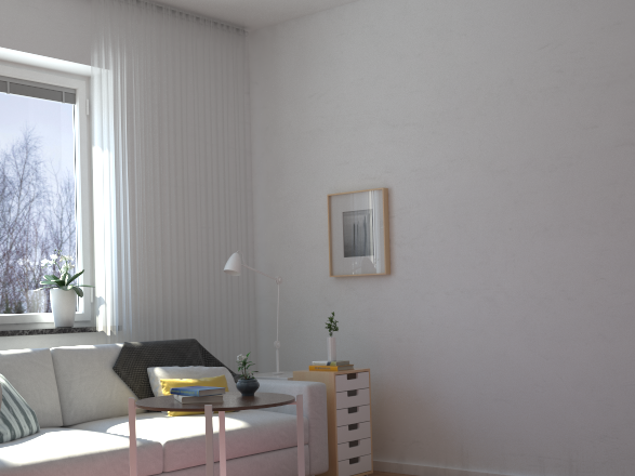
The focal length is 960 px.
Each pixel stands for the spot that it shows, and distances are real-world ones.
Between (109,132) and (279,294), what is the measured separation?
1.63m

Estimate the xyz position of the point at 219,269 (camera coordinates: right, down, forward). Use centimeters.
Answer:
(-63, 21, 615)

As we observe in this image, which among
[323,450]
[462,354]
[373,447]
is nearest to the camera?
[323,450]

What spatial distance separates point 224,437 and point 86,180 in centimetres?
235

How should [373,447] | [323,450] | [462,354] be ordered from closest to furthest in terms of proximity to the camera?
[323,450] < [462,354] < [373,447]

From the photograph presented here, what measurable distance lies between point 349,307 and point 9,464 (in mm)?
2776

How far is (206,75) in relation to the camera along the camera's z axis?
20.3ft

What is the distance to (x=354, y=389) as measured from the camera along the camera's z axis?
567cm

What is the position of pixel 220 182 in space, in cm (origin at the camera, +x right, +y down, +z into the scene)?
(-64, -36, 624)

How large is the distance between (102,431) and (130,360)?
0.60m

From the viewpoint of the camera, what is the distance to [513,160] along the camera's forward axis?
17.6 feet

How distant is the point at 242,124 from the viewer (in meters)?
6.41

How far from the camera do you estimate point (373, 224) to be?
5885 mm

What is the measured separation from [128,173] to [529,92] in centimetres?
232

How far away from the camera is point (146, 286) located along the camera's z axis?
5668 mm

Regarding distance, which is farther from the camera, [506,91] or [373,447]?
[373,447]

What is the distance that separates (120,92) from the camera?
18.5 feet

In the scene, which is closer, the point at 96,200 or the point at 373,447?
the point at 96,200

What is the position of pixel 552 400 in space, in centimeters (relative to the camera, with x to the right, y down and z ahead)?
(125, 87, 517)

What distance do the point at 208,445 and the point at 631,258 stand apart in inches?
103

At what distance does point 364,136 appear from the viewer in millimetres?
6008

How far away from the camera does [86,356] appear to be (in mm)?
4952
